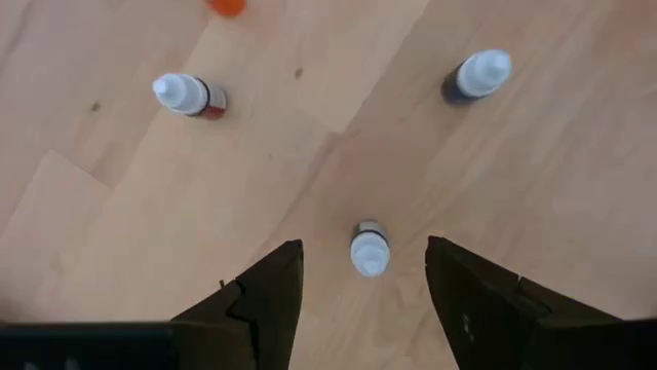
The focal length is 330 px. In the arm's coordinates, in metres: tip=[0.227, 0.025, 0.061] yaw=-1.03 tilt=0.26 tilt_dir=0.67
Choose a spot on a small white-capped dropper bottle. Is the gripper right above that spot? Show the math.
Small white-capped dropper bottle: at (371, 252)
Going straight down, the gripper lands at: (354, 208)
Gap right in the picture ≈ 0.006 m
Gap up in the picture ≈ -0.013 m
Picture right, in the arm's axes = (cos(yaw), sin(yaw)) = (cos(-1.03), sin(-1.03)) = (0.515, -0.857)
Picture up, in the arm's axes = (-sin(yaw), cos(yaw)) = (0.857, 0.515)
Move = gap right × picture right + gap up × picture up = 0.006 × (0.515, -0.857) + (-0.013) × (0.857, 0.515) = (-0.008, -0.012) m
Goal = tip + move = (0.227, 0.025) + (-0.008, -0.012) = (0.219, 0.013) m
Length of the move = √((-0.008)² + (-0.012)²) = 0.014 m
Lined up (within 0.02 m)? 0.014 < 0.02, so yes
